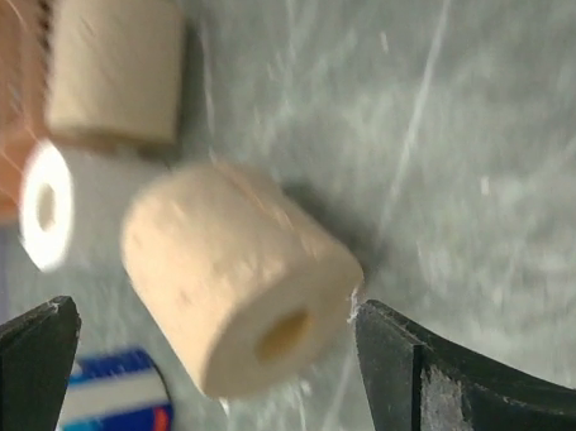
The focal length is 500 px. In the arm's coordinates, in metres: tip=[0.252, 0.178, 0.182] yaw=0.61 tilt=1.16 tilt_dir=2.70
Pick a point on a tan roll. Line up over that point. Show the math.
Tan roll: pixel (244, 283)
Going straight down, the gripper lands at: (468, 291)
Offset right in the picture ≈ -0.065 m
Offset up in the picture ≈ 0.004 m
Picture right, in the arm's axes = (cos(yaw), sin(yaw)) = (cos(0.61), sin(0.61)) = (0.820, 0.573)
Picture up, in the arm's axes = (-sin(yaw), cos(yaw)) = (-0.573, 0.820)
Move = offset right * picture right + offset up * picture up = -0.065 * (0.820, 0.573) + 0.004 * (-0.573, 0.820) = (-0.056, -0.034) m
New position = tip + move = (0.252, 0.178) + (-0.056, -0.034) = (0.196, 0.144) m
Length of the move = sqrt((-0.056)^2 + (-0.034)^2) = 0.066 m
Lined up before the move (within 0.02 m)? 0.066 >= 0.02, so no
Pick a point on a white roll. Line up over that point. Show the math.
White roll: pixel (79, 192)
Going straight down, the gripper lands at: (468, 291)
Offset right in the picture ≈ -0.248 m
Offset up in the picture ≈ 0.067 m
Picture right, in the arm's axes = (cos(yaw), sin(yaw)) = (cos(0.61), sin(0.61)) = (0.820, 0.573)
Picture up, in the arm's axes = (-sin(yaw), cos(yaw)) = (-0.573, 0.820)
Move = offset right * picture right + offset up * picture up = -0.248 * (0.820, 0.573) + 0.067 * (-0.573, 0.820) = (-0.242, -0.087) m
New position = tip + move = (0.252, 0.178) + (-0.242, -0.087) = (0.010, 0.091) m
Length of the move = sqrt((-0.242)^2 + (-0.087)^2) = 0.257 m
Lined up before the move (within 0.02 m)? 0.257 >= 0.02, so no
